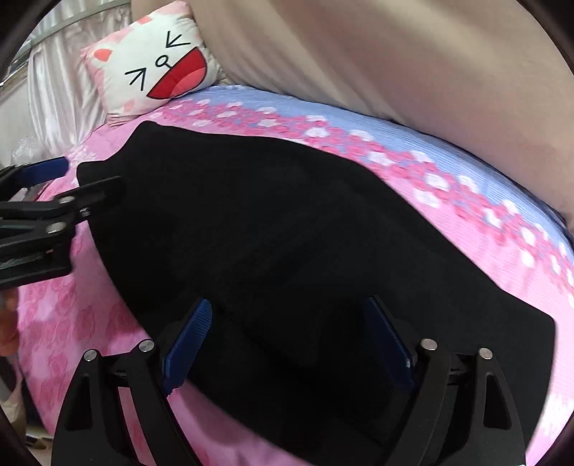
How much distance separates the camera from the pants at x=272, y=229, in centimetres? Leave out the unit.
16.7

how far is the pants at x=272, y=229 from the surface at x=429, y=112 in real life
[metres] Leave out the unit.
0.349

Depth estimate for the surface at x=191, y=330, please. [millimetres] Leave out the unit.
86

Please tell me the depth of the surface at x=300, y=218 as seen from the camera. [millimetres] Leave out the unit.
173

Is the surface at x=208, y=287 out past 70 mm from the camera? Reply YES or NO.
YES

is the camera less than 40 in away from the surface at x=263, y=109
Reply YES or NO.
YES

